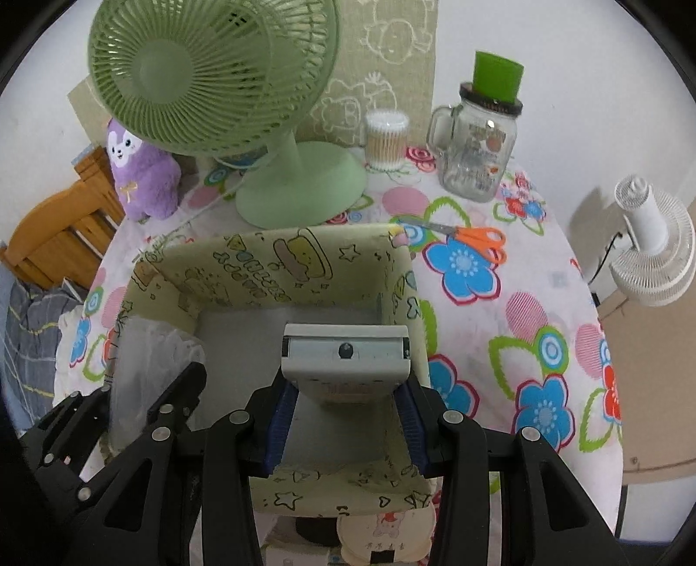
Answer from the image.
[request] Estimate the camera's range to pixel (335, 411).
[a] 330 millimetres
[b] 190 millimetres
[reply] [b] 190 millimetres
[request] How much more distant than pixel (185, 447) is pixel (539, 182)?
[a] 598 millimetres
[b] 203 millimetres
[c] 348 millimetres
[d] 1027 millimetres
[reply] [c] 348 millimetres
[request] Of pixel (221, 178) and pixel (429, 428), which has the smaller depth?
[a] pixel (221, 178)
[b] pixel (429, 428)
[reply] [b] pixel (429, 428)
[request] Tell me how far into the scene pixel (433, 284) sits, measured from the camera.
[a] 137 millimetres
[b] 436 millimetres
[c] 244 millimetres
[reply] [c] 244 millimetres
